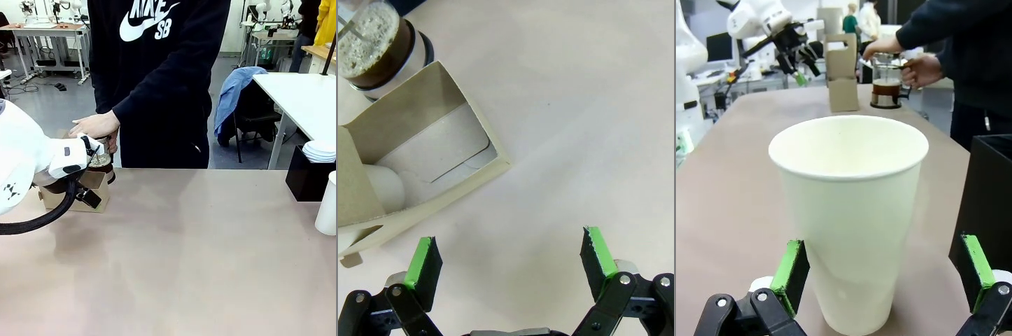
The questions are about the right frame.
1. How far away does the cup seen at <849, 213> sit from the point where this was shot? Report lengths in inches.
about 5.0 in
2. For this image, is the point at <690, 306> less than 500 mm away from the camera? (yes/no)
yes
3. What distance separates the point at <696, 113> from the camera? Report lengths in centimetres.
about 89.7 cm
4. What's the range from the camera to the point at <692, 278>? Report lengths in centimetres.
about 26.2 cm
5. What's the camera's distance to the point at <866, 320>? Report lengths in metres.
about 0.187 m
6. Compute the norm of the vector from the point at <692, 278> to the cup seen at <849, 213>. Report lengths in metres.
about 0.244 m
